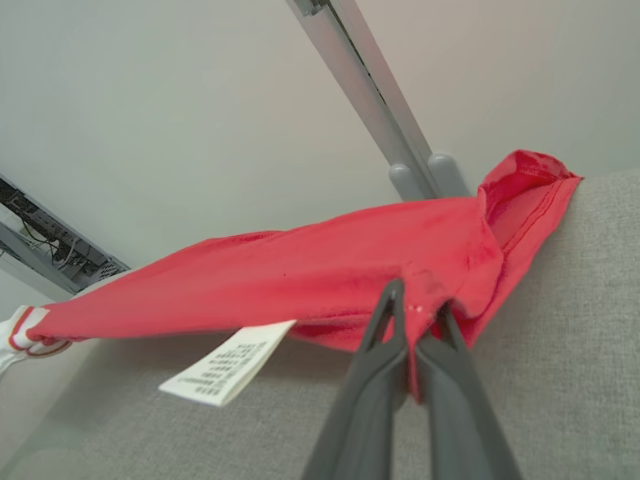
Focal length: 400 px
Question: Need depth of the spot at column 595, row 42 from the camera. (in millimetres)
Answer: 389 mm.

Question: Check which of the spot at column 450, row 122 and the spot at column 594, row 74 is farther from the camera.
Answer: The spot at column 450, row 122.

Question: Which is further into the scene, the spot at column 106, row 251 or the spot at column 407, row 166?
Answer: The spot at column 106, row 251.

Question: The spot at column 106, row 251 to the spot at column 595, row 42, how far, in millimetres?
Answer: 1266 mm.

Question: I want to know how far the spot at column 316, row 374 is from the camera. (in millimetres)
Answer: 225 mm.

